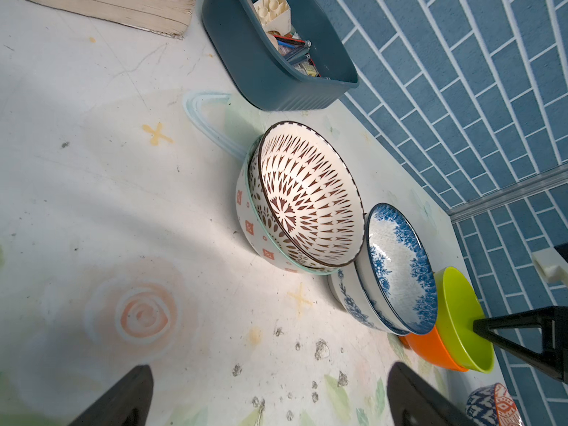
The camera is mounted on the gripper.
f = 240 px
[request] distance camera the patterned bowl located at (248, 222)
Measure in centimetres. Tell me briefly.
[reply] Roughly 17.3 cm.
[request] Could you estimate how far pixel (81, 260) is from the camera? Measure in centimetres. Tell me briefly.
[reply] Somewhere near 13.0 cm.
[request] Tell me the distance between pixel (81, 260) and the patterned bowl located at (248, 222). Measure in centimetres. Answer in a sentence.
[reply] My estimate is 10.1 cm.
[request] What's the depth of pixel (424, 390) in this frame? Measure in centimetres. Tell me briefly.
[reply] Depth: 7.4 cm.
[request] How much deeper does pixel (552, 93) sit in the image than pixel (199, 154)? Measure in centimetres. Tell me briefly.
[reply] Roughly 34.1 cm.
